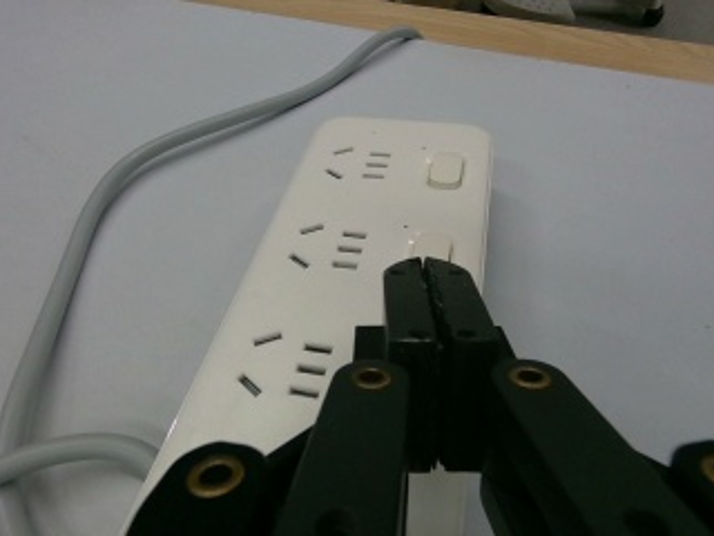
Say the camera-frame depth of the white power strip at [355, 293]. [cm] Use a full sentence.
Judging by eye, the white power strip at [355, 293] is 13.7 centimetres from the camera.
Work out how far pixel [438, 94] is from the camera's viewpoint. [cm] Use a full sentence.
The estimated depth of pixel [438, 94] from the camera is 25.5 centimetres.
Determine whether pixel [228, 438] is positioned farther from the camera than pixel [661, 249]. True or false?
False.
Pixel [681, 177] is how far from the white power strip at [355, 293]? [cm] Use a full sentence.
The direct distance between the white power strip at [355, 293] and pixel [681, 177] works out to 15.8 centimetres.
